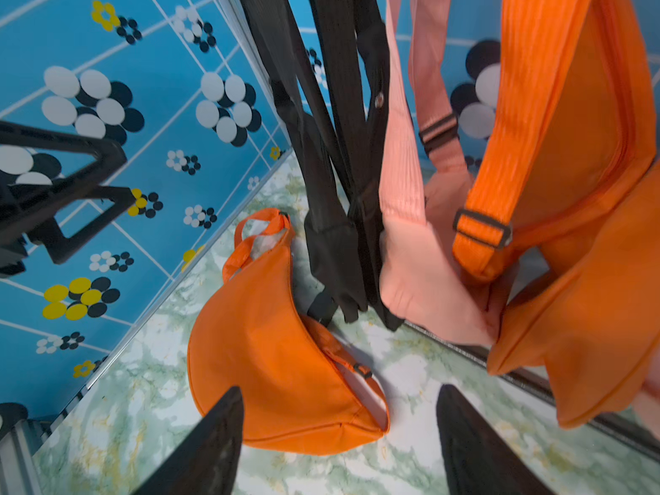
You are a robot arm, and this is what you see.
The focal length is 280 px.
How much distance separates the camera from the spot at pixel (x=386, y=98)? About 17.1 cm
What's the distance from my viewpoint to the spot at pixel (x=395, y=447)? About 31.8 cm
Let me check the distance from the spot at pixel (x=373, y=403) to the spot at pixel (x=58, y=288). About 52.9 cm
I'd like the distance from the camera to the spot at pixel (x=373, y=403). About 34.2 cm
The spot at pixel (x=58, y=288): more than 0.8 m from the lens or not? No
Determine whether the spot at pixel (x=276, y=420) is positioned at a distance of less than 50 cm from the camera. Yes
